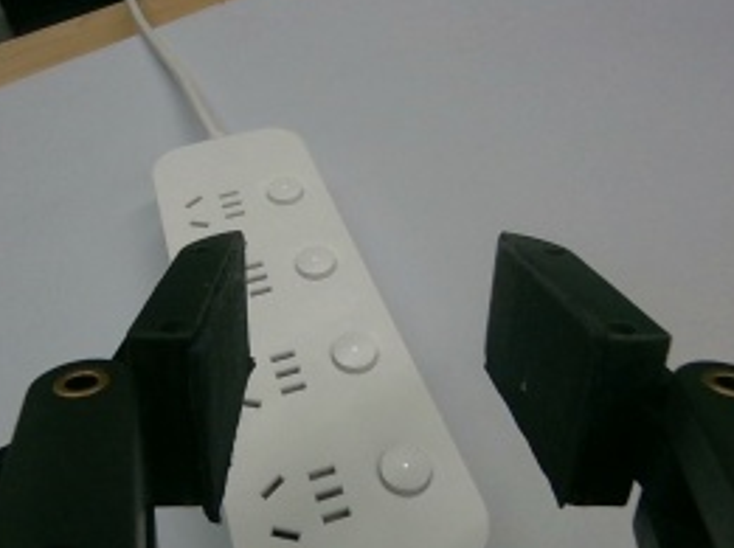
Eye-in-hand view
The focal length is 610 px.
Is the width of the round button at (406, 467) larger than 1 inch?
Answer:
nope
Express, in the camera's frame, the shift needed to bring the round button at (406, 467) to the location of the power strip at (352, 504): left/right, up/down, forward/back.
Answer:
left by 0.6 inches, then down by 0.4 inches, then back by 0.2 inches
